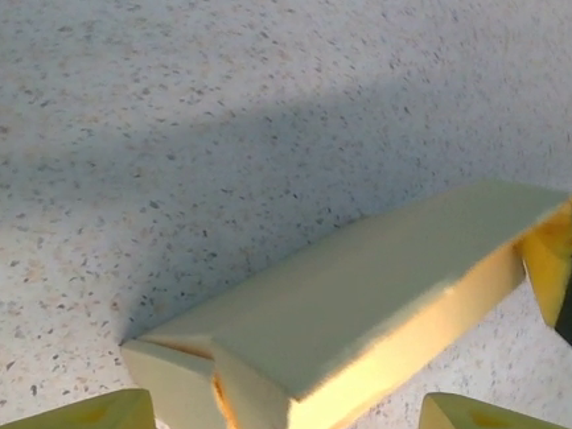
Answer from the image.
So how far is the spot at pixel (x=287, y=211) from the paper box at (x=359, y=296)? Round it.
My estimate is 0.14 metres.

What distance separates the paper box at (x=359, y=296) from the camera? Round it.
Looks like 0.16 metres.

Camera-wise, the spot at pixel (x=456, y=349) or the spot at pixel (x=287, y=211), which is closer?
Going with the spot at pixel (x=287, y=211).

